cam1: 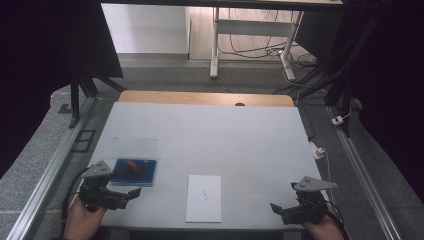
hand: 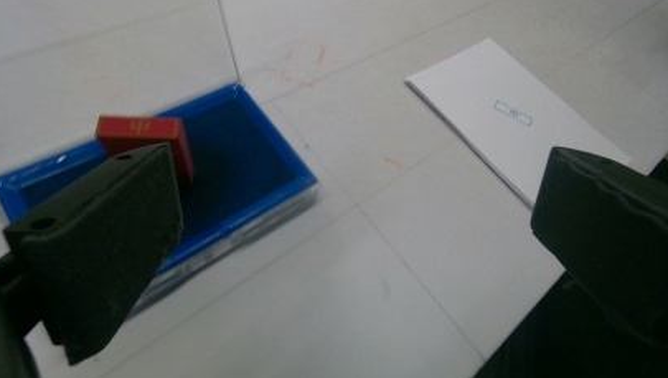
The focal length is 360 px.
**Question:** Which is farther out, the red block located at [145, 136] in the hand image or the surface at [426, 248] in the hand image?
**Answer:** The surface at [426, 248] in the hand image.

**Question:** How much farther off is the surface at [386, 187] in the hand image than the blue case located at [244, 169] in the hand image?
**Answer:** Approx. 3.0 centimeters.

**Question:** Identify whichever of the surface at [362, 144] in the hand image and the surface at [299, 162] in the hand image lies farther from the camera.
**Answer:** The surface at [362, 144] in the hand image.

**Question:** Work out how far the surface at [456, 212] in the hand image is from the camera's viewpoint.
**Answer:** Approx. 22.5 centimeters.

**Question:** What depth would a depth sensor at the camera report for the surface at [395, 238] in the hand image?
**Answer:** Approx. 20.9 centimeters.

